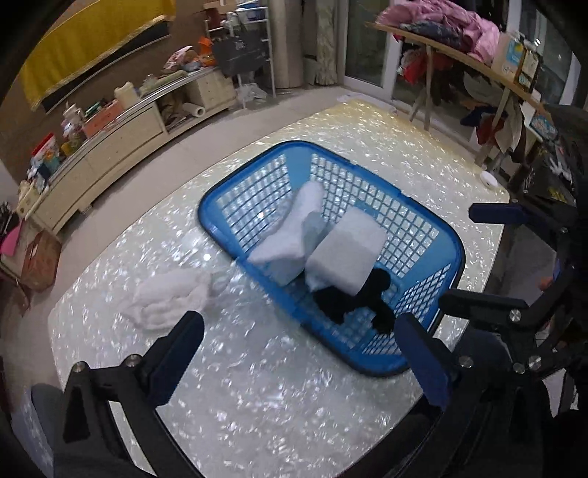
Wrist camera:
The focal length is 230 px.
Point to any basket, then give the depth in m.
[452, 243], 0.202 m
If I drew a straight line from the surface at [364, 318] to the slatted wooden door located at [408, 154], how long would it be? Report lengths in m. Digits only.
Not in this picture.
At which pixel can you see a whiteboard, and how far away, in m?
Not in view.
